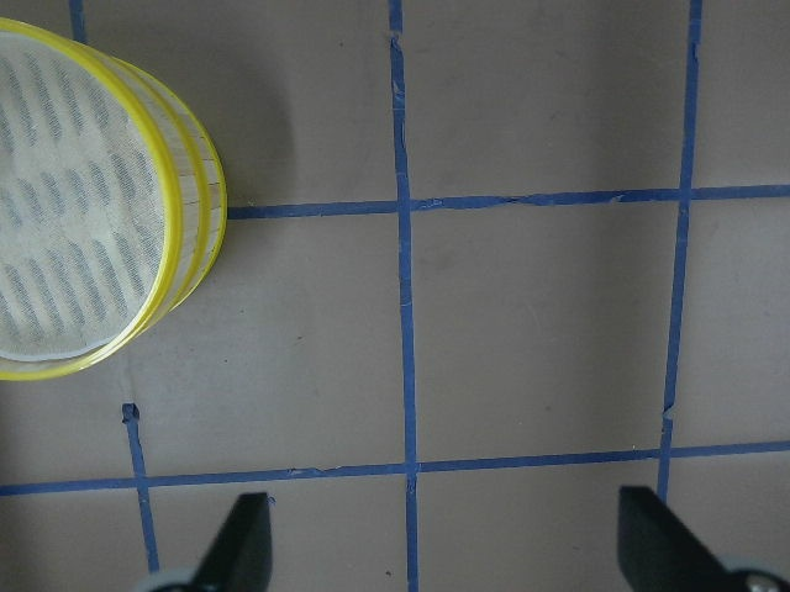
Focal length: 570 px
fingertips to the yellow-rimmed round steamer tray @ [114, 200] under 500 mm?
Yep.
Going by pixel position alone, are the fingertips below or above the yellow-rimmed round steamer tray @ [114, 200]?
Below.
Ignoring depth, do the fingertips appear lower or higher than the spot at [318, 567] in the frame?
Higher.
